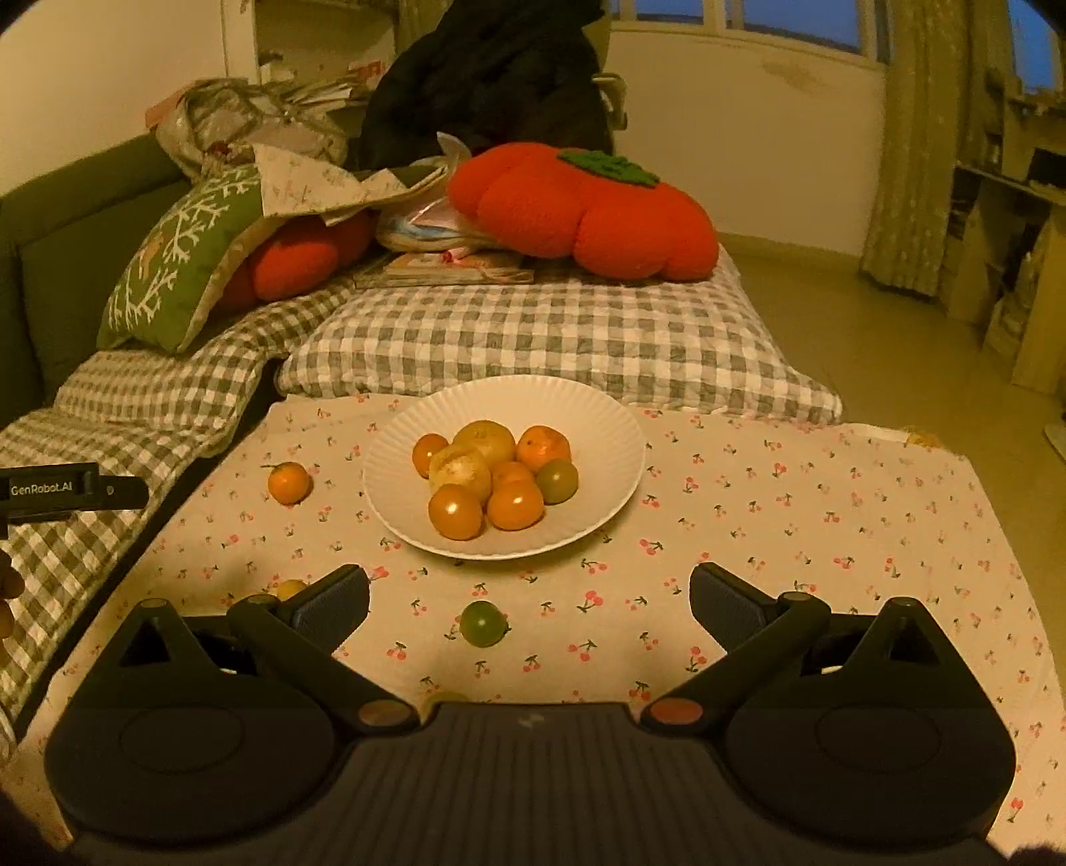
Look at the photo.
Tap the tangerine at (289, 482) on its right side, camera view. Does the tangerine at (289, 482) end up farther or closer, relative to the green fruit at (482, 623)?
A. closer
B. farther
B.
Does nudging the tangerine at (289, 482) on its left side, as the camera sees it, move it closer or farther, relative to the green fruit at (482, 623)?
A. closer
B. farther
A.
